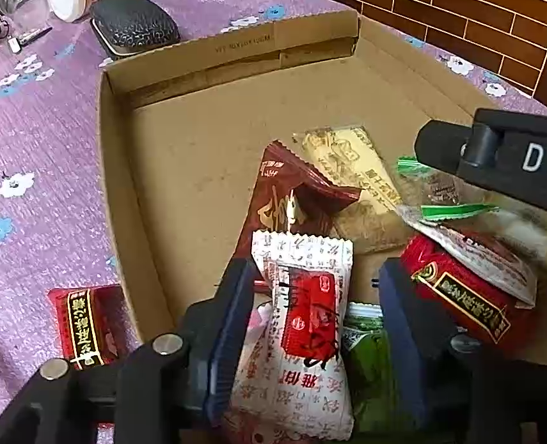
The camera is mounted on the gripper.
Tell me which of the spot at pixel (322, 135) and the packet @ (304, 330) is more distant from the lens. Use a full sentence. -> Given the spot at pixel (322, 135) and the packet @ (304, 330), the farther one from the lens is the spot at pixel (322, 135).
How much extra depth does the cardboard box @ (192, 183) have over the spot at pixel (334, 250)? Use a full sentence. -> Along the optical axis, the cardboard box @ (192, 183) is offset behind the spot at pixel (334, 250) by 6.1 cm.
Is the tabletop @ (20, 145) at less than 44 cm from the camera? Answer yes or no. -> yes
